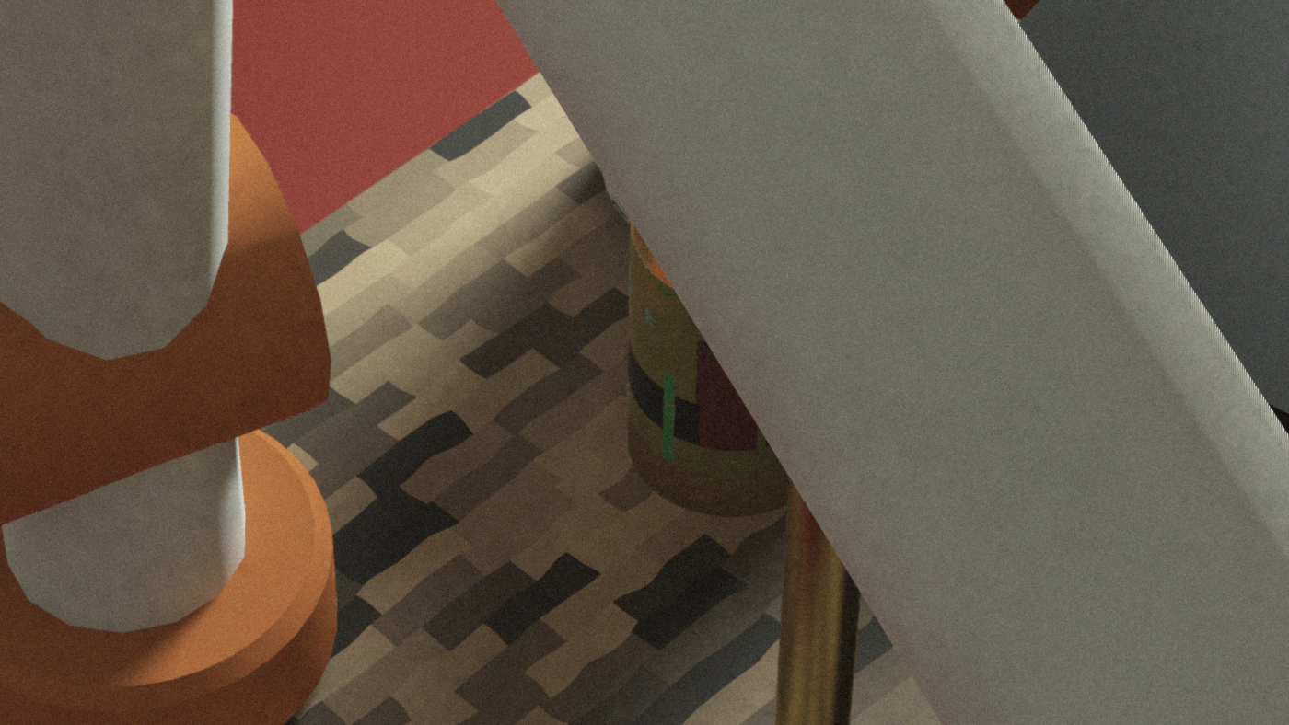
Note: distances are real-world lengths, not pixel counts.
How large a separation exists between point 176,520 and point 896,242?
42.6 centimetres

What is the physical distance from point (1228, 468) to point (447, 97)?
1515 mm

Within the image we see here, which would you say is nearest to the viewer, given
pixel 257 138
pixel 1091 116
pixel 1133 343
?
pixel 1133 343

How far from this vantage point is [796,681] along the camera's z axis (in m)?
0.814

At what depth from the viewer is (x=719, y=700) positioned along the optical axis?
931 millimetres

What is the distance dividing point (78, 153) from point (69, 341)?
0.222 ft

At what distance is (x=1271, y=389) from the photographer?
27.18 inches

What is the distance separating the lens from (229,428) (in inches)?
33.65

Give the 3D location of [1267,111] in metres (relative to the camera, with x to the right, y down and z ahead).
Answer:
(0.118, -0.048, 0.739)

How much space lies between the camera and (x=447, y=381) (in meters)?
1.001

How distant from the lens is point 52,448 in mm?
828

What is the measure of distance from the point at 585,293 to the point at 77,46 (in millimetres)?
303

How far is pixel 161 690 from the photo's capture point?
88.8cm

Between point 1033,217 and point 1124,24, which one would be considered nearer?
point 1033,217

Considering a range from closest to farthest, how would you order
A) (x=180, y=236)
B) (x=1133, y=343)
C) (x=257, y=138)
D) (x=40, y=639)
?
(x=1133, y=343)
(x=180, y=236)
(x=40, y=639)
(x=257, y=138)

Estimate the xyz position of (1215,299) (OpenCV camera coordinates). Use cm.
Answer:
(10.4, -1.1, 70.5)

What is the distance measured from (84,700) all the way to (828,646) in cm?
18.6

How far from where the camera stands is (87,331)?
817 millimetres

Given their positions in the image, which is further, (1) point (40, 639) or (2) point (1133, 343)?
(1) point (40, 639)

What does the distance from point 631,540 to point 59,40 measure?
274 millimetres

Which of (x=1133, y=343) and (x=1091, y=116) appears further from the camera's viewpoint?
(x=1091, y=116)

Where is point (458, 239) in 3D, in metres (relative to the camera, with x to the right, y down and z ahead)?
(-0.050, -0.033, 1.036)

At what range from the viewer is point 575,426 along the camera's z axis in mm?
991
